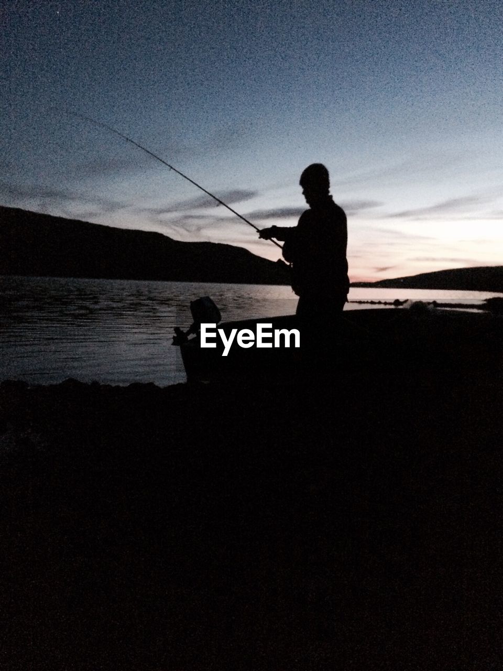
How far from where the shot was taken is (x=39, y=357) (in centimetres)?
1598

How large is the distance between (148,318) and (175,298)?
39.5m

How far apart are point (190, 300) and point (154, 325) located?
40.7 m

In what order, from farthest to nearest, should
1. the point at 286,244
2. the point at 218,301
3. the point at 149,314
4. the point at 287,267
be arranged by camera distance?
the point at 218,301 > the point at 149,314 > the point at 287,267 > the point at 286,244

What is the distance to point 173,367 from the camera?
52.1 feet

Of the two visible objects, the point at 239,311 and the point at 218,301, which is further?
the point at 218,301

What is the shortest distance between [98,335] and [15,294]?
38.9 meters

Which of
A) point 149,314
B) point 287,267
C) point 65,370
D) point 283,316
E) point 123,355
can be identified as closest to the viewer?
point 287,267

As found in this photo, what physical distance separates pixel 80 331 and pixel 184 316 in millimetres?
15473

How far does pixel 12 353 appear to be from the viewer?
53.3 ft

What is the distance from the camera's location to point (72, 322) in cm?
2727

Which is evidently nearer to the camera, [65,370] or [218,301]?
[65,370]

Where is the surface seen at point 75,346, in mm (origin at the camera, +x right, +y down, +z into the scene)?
(-7657, 466, 18734)

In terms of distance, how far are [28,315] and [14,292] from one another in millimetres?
31861

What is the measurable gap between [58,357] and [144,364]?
3.26 meters

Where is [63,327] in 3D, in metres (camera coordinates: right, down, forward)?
(-10.61, -0.43, 24.36)

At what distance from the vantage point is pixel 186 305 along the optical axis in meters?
54.8

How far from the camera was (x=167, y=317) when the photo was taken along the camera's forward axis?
119 ft

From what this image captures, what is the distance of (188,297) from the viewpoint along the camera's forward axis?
77.2 metres

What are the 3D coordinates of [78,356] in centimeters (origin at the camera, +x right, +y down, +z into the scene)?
(-662, 81, 1655)

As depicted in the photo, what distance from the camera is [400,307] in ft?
30.9

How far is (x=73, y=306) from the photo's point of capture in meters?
40.2
